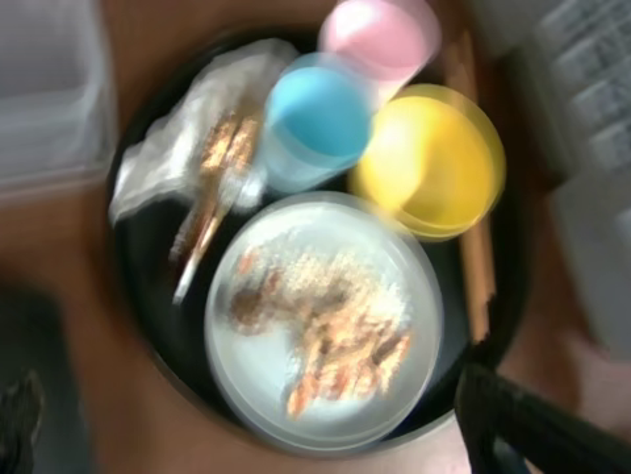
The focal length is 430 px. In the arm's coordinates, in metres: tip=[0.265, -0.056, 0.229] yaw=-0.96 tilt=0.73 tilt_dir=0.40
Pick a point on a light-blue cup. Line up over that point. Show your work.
Light-blue cup: pixel (318, 113)
Where the gripper would land: (193, 359)
Error right in the picture ≈ 0.089 m
Error up in the picture ≈ 0.189 m
Picture right, in the arm's axes = (cos(yaw), sin(yaw)) = (cos(-0.96), sin(-0.96)) = (0.574, -0.819)
Picture up, in the arm's axes = (-sin(yaw), cos(yaw)) = (0.819, 0.574)
Move = error right · picture right + error up · picture up = 0.089 · (0.574, -0.819) + 0.189 · (0.819, 0.574) = (0.206, 0.036) m
New position = tip + move = (0.265, -0.056) + (0.206, 0.036) = (0.471, -0.020) m
Length of the move = √(0.206² + 0.036²) = 0.209 m
Already lined up (within 0.02 m)? 0.209 ≥ 0.02, so no
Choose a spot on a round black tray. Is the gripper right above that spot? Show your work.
Round black tray: pixel (145, 231)
Where the gripper would land: (193, 359)
Error right in the picture ≈ -0.041 m
Error up in the picture ≈ 0.096 m
Picture right, in the arm's axes = (cos(yaw), sin(yaw)) = (cos(-0.96), sin(-0.96)) = (0.574, -0.819)
Picture up, in the arm's axes = (-sin(yaw), cos(yaw)) = (0.819, 0.574)
Move = error right · picture right + error up · picture up = -0.041 · (0.574, -0.819) + 0.096 · (0.819, 0.574) = (0.055, 0.089) m
New position = tip + move = (0.265, -0.056) + (0.055, 0.089) = (0.320, 0.033) m
Length of the move = √(0.055² + 0.089²) = 0.105 m
Lined up (within 0.02 m)? 0.105 ≥ 0.02, so no
